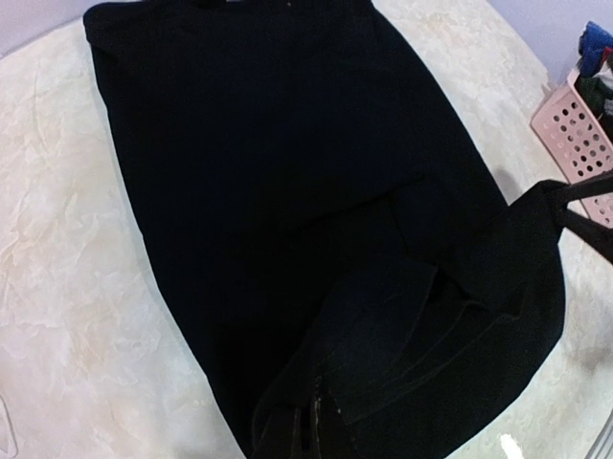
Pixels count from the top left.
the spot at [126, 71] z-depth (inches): 8.4
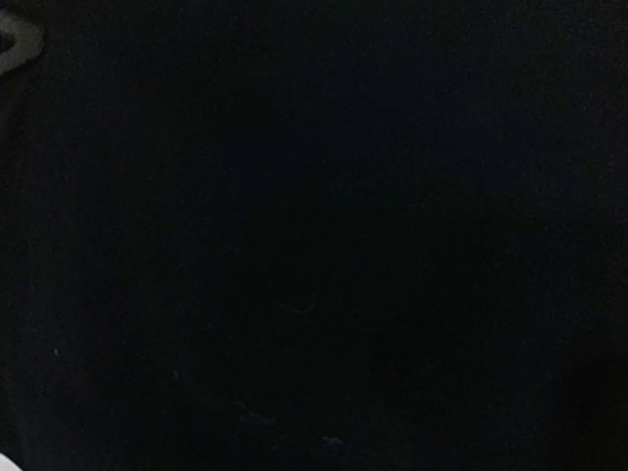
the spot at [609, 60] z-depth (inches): 5.6
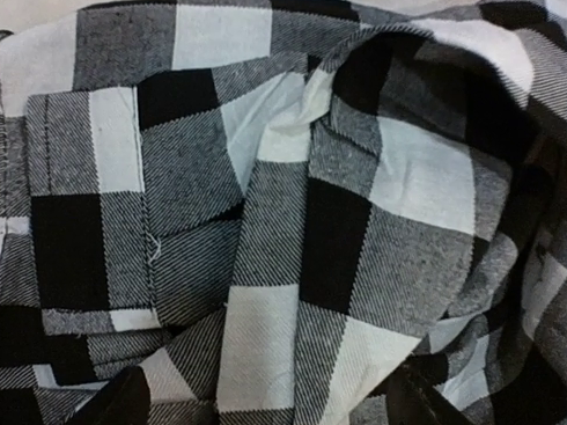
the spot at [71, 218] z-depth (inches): 4.7
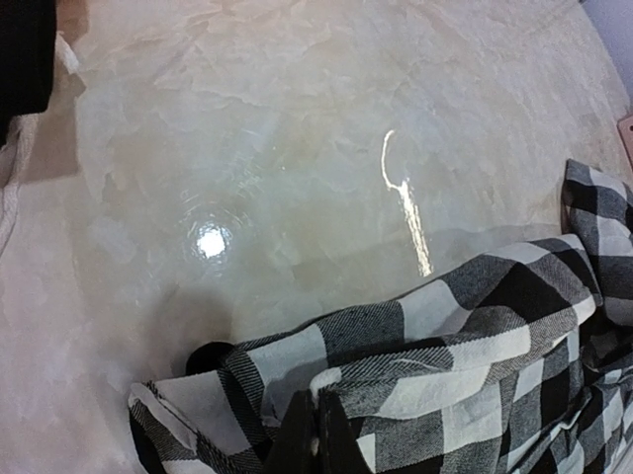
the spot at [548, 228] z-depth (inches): 8.8
